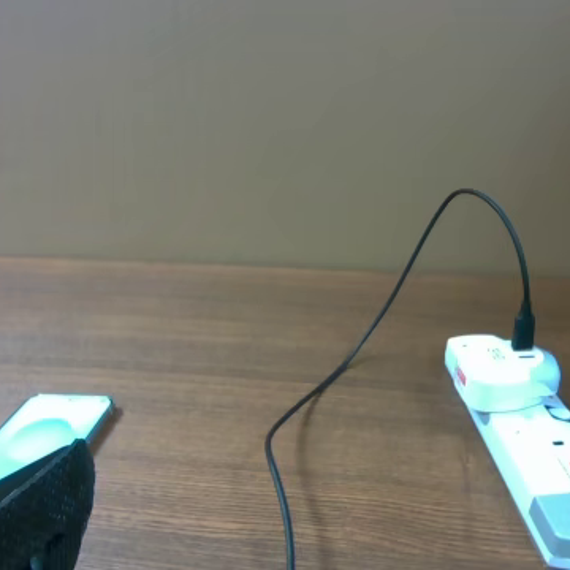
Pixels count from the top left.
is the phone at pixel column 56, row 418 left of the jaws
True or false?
true
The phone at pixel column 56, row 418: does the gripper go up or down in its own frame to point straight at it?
Move the gripper down.
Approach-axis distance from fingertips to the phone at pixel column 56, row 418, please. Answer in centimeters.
22.3 centimeters or so.
